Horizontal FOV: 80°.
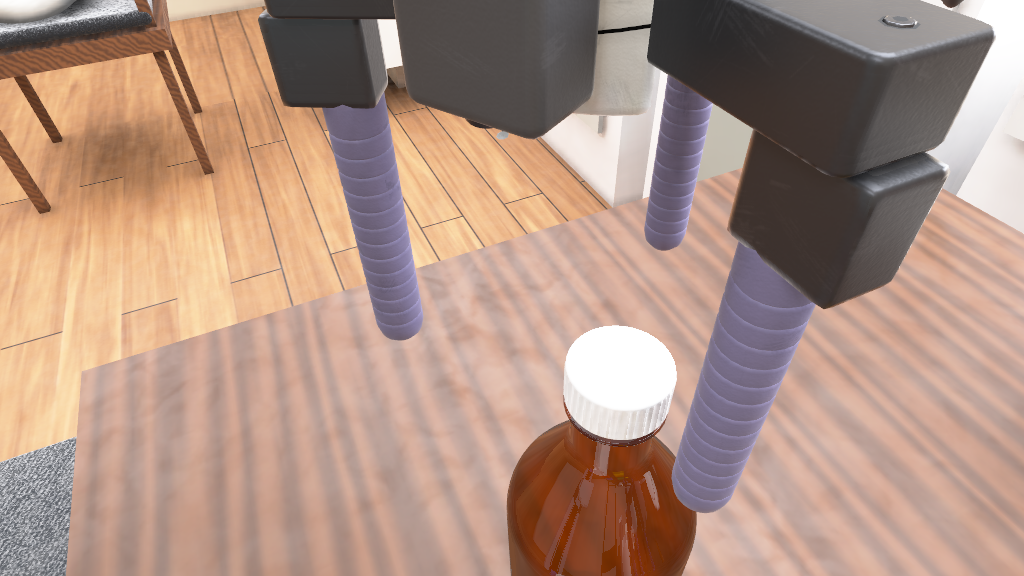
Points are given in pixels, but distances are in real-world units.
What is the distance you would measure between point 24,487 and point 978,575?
5.110ft

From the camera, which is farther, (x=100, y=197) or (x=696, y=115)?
(x=100, y=197)

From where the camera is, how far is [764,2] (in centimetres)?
9.0

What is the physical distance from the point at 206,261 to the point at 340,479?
1.58 meters

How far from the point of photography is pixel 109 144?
231.3 centimetres

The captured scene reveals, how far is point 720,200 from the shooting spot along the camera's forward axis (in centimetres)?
66.0

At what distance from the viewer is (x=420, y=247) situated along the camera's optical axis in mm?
1809

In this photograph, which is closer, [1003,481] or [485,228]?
[1003,481]

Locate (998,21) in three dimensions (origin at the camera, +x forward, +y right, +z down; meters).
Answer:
(0.857, 0.683, -0.374)

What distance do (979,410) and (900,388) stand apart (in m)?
0.05

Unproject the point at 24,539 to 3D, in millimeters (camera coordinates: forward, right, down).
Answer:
(1159, -925, 477)

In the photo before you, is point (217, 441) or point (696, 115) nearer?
point (696, 115)

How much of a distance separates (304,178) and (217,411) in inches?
69.51

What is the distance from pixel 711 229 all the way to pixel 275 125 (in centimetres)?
217.4

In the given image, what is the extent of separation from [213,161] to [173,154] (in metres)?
0.18

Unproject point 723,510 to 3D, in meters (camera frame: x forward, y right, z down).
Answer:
(0.403, 0.140, 0.147)

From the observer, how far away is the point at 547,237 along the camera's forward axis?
2.037 ft

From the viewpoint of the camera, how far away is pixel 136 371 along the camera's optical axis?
1.656 feet

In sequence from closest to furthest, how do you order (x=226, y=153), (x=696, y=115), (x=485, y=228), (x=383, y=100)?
(x=383, y=100)
(x=696, y=115)
(x=485, y=228)
(x=226, y=153)

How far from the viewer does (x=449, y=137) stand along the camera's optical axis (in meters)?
2.28

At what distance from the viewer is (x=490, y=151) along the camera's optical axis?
2202 millimetres

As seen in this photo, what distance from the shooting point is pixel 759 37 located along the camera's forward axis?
0.296 ft

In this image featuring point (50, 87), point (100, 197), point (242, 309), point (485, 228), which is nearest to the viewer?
point (242, 309)
